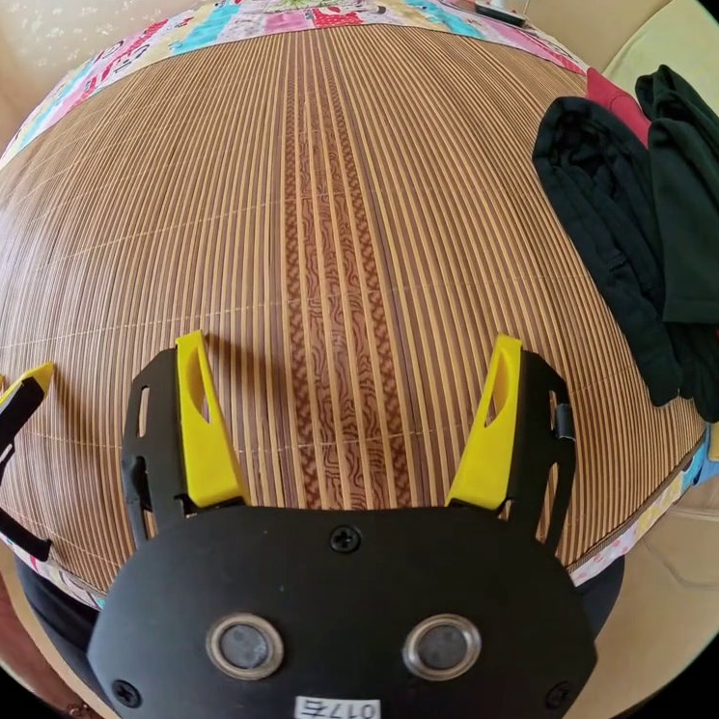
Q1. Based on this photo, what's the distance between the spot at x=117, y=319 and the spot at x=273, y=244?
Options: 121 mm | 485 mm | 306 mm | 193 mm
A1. 121 mm

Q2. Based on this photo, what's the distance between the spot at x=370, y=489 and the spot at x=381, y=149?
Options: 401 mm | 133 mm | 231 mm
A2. 231 mm

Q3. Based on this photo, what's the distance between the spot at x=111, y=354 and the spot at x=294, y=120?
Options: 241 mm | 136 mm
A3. 241 mm

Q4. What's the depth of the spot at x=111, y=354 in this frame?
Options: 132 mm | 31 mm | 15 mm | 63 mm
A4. 132 mm

